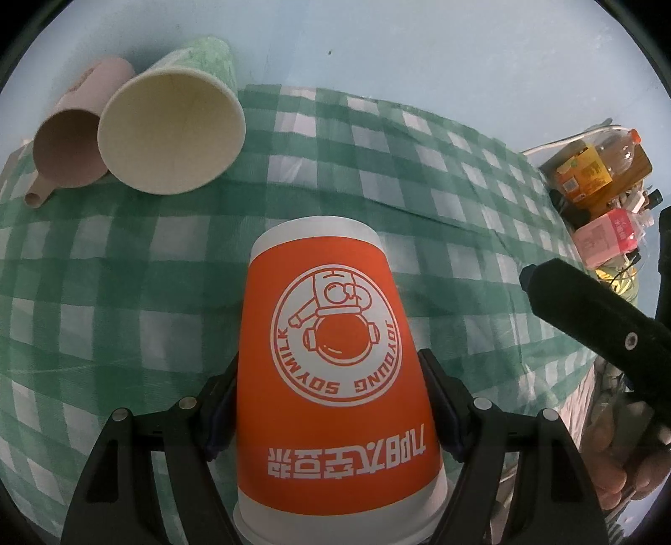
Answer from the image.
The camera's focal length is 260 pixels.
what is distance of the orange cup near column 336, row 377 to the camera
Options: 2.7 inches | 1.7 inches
2.7 inches

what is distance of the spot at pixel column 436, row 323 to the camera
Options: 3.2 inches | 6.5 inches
6.5 inches

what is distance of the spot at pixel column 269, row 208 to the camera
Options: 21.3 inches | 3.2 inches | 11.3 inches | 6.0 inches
6.0 inches

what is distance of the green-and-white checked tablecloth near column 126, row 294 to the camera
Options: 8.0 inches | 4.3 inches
4.3 inches

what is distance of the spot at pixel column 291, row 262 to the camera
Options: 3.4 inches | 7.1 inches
3.4 inches

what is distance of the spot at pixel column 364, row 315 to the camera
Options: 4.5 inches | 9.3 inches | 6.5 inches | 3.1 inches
3.1 inches

